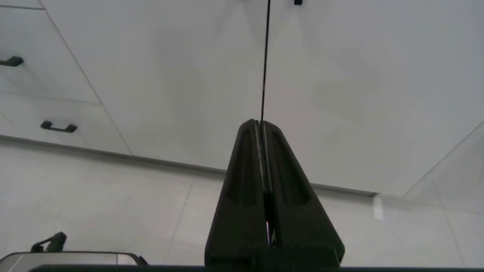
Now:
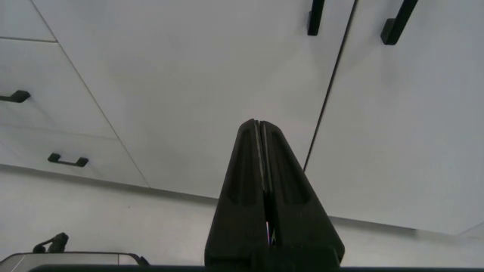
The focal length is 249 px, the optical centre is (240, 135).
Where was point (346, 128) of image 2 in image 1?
[287, 89]
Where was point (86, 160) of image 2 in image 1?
[75, 127]
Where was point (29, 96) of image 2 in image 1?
[22, 61]
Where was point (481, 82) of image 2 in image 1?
[380, 42]
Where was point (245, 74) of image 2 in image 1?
[198, 38]
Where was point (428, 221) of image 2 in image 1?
[374, 183]
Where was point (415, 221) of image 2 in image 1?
[364, 184]
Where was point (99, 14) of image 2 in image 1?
out of view
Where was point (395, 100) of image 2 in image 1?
[319, 60]
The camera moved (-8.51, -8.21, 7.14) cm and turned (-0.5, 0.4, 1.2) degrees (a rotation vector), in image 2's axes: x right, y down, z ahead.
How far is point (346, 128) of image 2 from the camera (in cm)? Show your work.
Match in image 1: (287, 89)
Lens distortion: small
Corrected for the turn = (287, 89) rotated by (0.5, -0.4, -1.2) degrees = (284, 86)
Parallax in x = 284 - 346 = -62 px
Pixels from centre = 284 - 240 = 44 px
Depth = (focal length × move right - pixels from centre × move ahead) / parallax = (249 × (-8.51) - 44 × 7.14) / (-62) = (-2118.99 - 314.16) / (-62) = -2433.15 / (-62) = 39.2 cm
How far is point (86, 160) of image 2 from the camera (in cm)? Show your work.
Match in image 1: (75, 127)
Lens distortion: small
Corrected for the turn = (75, 127) rotated by (0.5, -0.4, -1.2) degrees = (72, 128)
Parallax in y = 128 - 160 = -32 px
Pixels from centre = 128 - 135 = -7 px
Depth = (focal length × move down - pixels from centre × move ahead) / parallax = (249 × (-8.21) - (-7) × 7.14) / (-32) = (-2044.29 - (-49.98)) / (-32) = -1994.31 / (-32) = 62.3 cm
